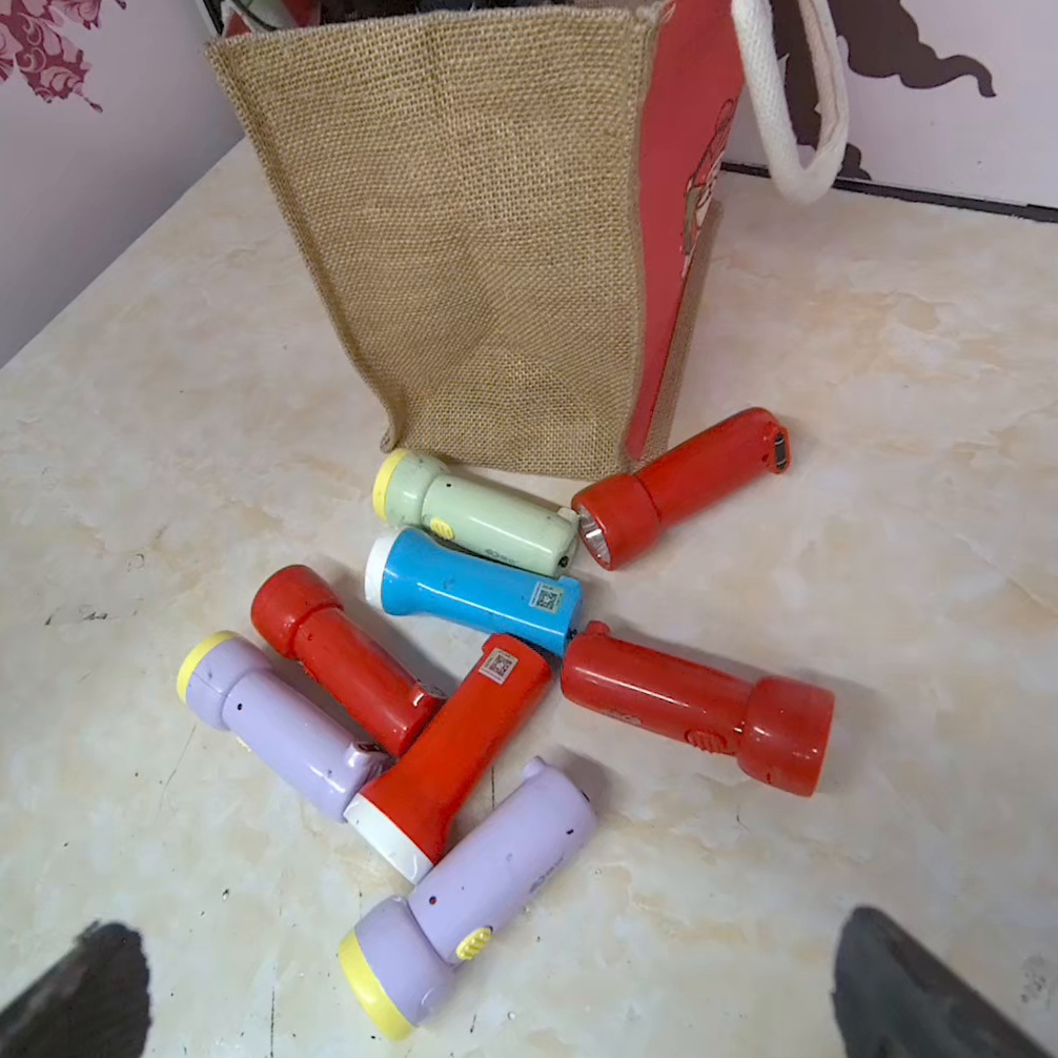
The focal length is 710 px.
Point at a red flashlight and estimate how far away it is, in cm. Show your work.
Location: (764, 724)
Edge pixels: (563, 659), (827, 747)
Span in pixels = √((827 − 563)² + (747 − 659)²) = 278 px
Real span ≈ 12.1 cm
Depth = focal length × real span / span in pixels = 710 × 12.1 / 278 = 30.9 cm
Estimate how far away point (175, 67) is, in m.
0.73
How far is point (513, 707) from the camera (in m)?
0.35
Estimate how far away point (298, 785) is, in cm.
35.3
